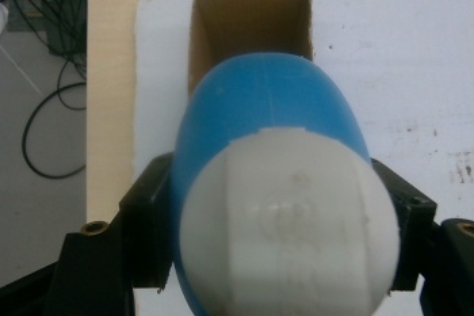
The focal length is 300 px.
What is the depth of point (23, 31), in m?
1.204
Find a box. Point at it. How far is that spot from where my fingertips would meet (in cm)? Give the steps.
Where the fingertips would meet: pixel (259, 182), depth ≈ 11.4 cm
Box: pixel (249, 26), depth ≈ 29.1 cm
Ahead = object depth - fingertip depth = 29.1 - 11.4 = 17.7 cm
Right of the fingertips ≈ 0.5 cm
Down from the fingertips ≈ -14.3 cm
Total distance = √(ahead² + right² + down²) = √(17.7² + 0.5² + (-14.3)²) = 22.8 cm
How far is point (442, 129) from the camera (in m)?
0.371
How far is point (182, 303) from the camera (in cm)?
39.5
